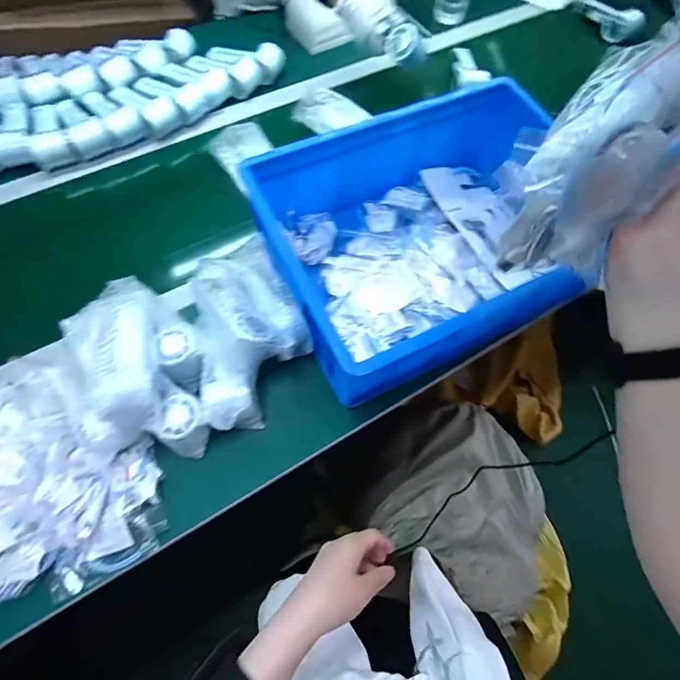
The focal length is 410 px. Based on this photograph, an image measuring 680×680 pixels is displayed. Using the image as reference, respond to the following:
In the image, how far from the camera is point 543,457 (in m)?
1.21

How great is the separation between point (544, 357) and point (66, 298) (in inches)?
55.29

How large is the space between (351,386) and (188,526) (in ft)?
0.89

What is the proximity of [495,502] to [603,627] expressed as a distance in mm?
435

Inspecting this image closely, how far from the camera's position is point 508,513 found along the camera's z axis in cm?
93.8

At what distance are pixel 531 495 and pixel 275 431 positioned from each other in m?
0.72

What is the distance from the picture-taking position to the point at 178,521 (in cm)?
51.5

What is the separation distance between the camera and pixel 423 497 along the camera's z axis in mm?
905

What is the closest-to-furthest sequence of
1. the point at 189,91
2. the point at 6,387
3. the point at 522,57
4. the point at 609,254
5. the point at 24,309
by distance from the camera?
the point at 609,254
the point at 6,387
the point at 189,91
the point at 24,309
the point at 522,57

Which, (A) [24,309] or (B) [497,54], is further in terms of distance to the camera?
(B) [497,54]

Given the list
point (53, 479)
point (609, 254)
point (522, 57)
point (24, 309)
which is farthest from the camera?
point (522, 57)

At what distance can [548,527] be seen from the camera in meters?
1.20

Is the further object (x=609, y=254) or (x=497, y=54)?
(x=497, y=54)

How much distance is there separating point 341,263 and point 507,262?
317mm

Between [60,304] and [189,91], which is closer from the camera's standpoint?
[189,91]

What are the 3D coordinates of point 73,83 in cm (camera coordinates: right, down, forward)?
(-49.9, -48.2, 77.5)

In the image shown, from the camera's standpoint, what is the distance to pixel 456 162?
700 mm

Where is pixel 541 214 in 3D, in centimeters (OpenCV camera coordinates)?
(15.8, -9.9, 32.5)

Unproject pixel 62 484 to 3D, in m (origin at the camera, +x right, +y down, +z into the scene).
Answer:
(-0.333, 0.173, 0.495)

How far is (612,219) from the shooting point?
29.3cm

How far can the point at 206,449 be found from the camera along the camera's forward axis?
557 mm

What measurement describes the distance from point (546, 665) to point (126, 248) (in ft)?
4.73

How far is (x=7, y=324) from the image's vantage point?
94.8 centimetres
